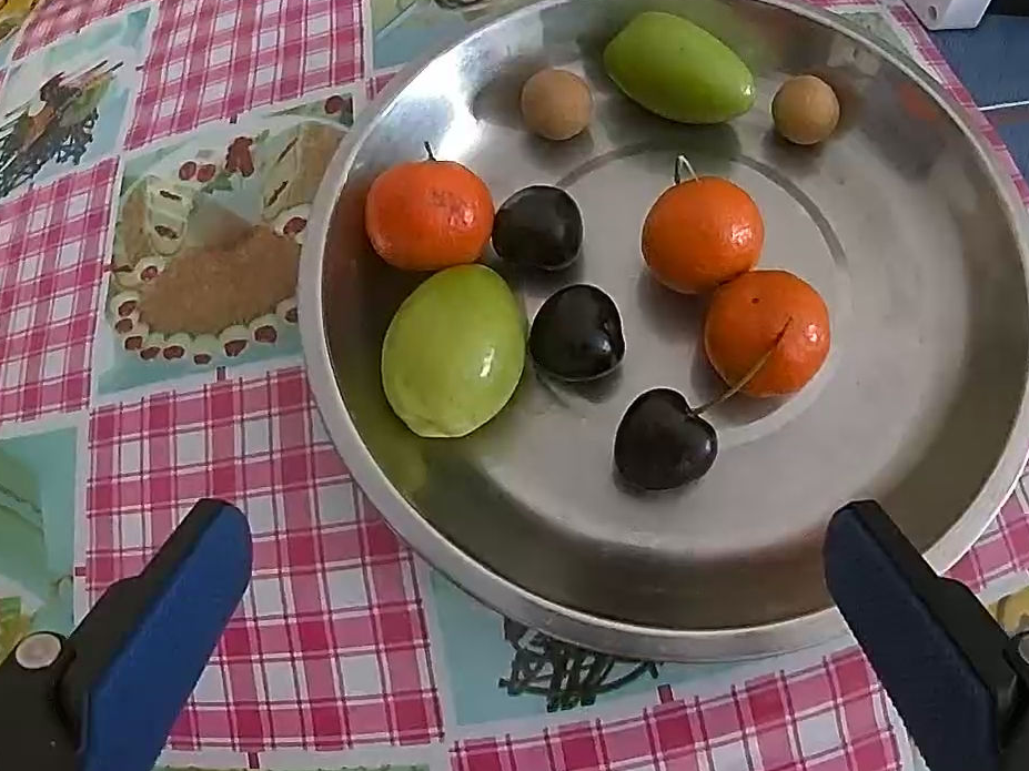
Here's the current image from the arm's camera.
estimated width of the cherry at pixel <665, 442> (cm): 2.9
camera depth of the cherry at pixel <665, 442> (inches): 6.8
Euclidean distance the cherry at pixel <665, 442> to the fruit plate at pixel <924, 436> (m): 0.084
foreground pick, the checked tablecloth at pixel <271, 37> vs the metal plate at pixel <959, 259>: metal plate
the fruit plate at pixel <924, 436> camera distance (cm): 18.0
